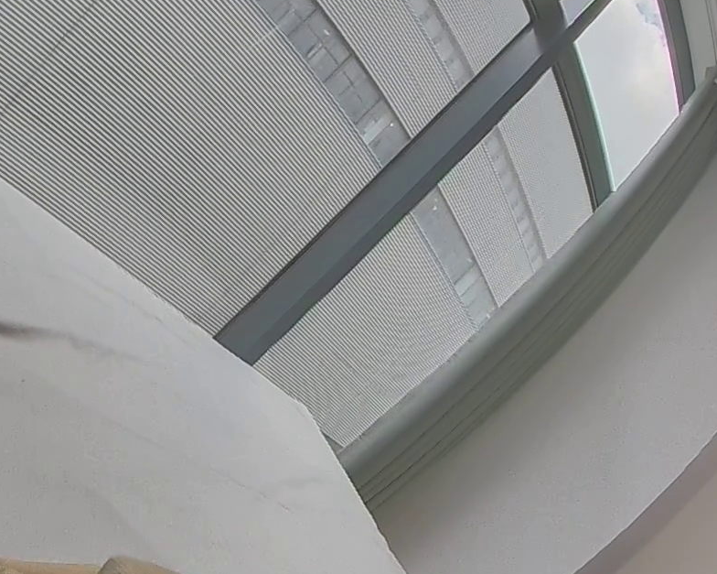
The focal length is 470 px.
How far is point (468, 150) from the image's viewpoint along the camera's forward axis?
5.294ft

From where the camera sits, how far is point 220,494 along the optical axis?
0.616 metres

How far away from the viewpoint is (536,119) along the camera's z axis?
1.776m

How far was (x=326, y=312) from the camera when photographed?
1589 millimetres

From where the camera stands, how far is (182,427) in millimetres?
689

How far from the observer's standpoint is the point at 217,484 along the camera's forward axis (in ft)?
2.076

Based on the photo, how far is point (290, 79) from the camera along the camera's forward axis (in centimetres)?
130.6

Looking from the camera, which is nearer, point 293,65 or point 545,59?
point 293,65

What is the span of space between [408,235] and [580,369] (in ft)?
3.511

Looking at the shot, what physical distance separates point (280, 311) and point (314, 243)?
0.256 m

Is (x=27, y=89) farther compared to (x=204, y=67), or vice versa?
(x=204, y=67)

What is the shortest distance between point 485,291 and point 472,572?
111.4cm

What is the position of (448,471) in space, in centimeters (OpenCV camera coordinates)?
(43.4, 79.3, 208.9)

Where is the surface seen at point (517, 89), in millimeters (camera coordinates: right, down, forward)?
(557, -651, 1619)

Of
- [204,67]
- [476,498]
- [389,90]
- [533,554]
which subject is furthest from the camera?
[476,498]

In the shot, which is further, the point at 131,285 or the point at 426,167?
the point at 426,167

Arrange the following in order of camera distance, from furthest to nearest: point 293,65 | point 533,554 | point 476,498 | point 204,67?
point 476,498 → point 533,554 → point 293,65 → point 204,67

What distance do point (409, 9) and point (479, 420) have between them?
1604 mm

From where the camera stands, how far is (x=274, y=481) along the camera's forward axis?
85.2cm

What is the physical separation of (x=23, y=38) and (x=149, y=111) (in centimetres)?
36.2

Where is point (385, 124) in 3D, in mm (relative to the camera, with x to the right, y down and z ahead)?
(103, -514, 1559)

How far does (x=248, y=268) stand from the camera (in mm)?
1499

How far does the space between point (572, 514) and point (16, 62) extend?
233.4 cm
